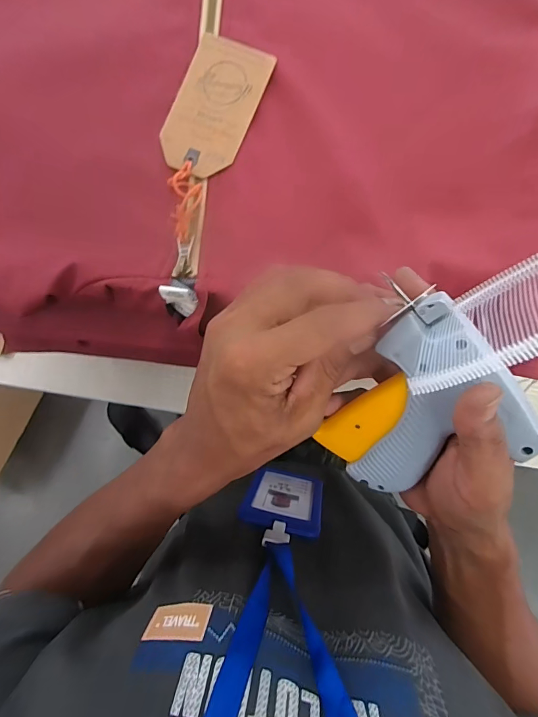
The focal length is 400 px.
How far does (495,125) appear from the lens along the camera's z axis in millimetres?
286

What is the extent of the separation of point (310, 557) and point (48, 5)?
1.568ft

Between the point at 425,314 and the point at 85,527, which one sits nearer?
the point at 425,314

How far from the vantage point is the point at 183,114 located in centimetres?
29.4

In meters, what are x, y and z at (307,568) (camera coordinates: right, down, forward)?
(0.027, 0.145, 0.277)

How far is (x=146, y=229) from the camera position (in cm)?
28.9

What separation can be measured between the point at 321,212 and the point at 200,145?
10.0 cm

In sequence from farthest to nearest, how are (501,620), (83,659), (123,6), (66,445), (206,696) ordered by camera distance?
(66,445) > (123,6) > (501,620) > (83,659) > (206,696)

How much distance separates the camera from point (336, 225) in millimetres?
286

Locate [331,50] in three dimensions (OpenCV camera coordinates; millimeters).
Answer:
(45, -225, 293)

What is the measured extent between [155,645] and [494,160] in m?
0.37

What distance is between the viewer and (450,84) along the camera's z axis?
0.958 ft

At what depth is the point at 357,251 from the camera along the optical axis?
0.924 ft

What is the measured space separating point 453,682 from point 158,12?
18.96 inches

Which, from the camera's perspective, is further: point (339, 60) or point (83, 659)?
point (339, 60)

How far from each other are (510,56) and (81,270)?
340 millimetres

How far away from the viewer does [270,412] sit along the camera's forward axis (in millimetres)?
199

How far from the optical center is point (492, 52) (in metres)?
0.29

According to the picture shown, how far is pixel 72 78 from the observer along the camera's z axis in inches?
12.51

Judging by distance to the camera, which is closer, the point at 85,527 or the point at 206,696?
the point at 206,696

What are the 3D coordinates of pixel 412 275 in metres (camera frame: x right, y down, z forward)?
(0.077, -0.045, 0.216)

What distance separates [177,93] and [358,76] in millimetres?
133

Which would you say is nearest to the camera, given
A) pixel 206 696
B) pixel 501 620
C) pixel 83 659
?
pixel 206 696
